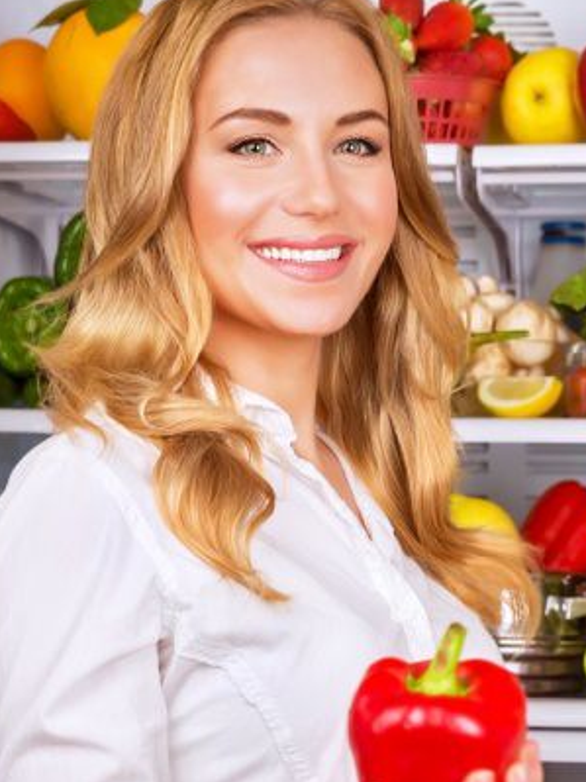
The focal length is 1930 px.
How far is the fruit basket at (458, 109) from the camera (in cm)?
254.5
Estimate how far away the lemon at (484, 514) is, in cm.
256.6
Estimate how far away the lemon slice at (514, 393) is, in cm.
256.6
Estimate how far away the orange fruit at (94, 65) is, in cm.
257.6
